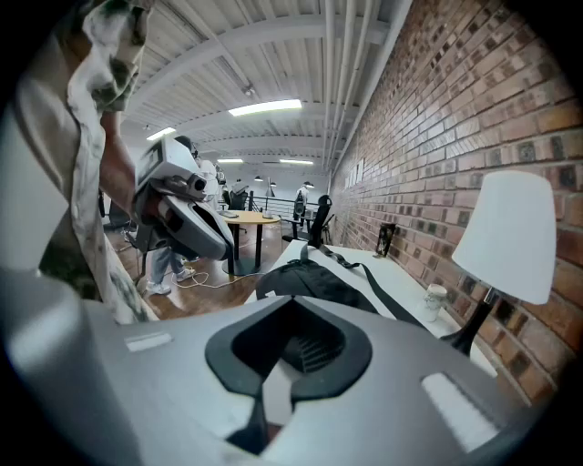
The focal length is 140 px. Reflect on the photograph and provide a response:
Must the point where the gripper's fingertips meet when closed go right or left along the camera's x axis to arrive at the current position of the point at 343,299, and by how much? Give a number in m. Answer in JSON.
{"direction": "right", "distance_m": 0.119}

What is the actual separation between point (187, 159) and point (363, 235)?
54.43 inches

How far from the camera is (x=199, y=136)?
3722mm

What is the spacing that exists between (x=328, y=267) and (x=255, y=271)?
150.6 cm

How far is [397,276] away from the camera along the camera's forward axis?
1.645 feet

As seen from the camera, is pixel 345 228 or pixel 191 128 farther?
pixel 191 128

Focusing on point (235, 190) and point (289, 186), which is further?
point (289, 186)

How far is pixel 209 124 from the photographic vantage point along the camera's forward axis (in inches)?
108.23

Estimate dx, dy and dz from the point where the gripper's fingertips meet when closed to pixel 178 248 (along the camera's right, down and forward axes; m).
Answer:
(-0.157, -0.026, 0.055)

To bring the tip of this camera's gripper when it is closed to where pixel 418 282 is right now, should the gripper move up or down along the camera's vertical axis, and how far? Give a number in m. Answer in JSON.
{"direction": "down", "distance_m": 0.166}

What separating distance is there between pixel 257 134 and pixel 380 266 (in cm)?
487.6

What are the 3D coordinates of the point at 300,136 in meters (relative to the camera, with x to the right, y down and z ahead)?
(0.176, -2.900, 3.754)

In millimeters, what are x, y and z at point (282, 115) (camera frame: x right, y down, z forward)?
(-252, -2506, 2477)

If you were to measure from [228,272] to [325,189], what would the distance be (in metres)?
4.042

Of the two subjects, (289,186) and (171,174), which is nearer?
(171,174)

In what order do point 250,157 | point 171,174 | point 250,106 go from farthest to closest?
point 250,157
point 250,106
point 171,174

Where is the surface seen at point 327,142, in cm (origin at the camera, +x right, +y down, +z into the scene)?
(88.5, -235.8, 327.9)

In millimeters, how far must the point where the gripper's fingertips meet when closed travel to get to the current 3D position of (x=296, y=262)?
391

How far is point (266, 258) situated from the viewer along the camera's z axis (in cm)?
225.3

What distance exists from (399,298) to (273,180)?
517.5 centimetres

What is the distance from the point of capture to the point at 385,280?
463 mm

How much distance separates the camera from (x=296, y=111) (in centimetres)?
235.8

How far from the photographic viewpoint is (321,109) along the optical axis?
2219 millimetres

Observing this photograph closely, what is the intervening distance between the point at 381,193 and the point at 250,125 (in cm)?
400.8

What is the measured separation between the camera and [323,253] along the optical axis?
0.695 metres

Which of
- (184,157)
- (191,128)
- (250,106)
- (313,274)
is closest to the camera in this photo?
(184,157)

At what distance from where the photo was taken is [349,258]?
67.9 cm
